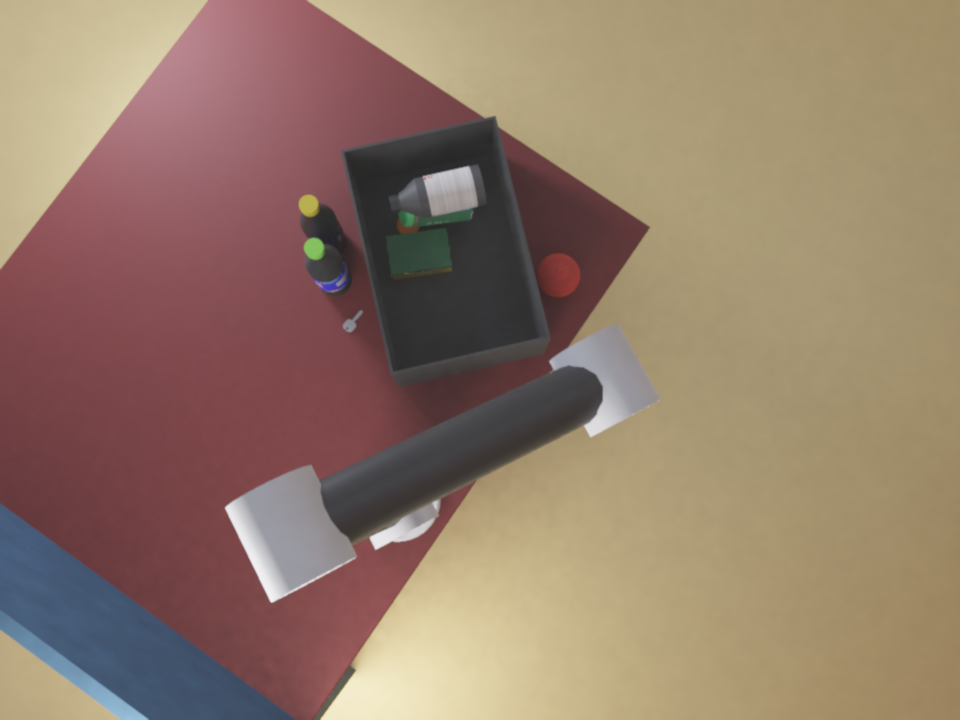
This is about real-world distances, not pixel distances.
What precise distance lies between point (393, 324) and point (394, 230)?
0.558ft

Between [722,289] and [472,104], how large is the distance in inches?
29.80

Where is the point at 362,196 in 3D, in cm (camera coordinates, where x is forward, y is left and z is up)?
(180.8, 21.1, 29.3)

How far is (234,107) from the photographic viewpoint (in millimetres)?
1835

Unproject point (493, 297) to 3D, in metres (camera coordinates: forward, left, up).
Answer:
(1.783, -0.024, 0.110)

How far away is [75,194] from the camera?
5.946 ft

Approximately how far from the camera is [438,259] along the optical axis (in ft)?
5.747

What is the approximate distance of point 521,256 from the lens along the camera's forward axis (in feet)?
5.650

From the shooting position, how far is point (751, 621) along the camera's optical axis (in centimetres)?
230.5

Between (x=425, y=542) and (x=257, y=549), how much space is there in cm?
64.0

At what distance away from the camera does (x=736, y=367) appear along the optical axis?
2386mm

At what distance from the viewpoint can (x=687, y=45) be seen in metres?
2.498

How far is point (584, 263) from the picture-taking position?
179.4 cm

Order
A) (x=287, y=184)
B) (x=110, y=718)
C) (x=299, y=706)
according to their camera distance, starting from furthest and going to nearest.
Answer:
1. (x=110, y=718)
2. (x=287, y=184)
3. (x=299, y=706)

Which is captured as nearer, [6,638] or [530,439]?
[530,439]

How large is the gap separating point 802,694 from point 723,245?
105.3 centimetres

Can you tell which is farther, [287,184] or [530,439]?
[287,184]

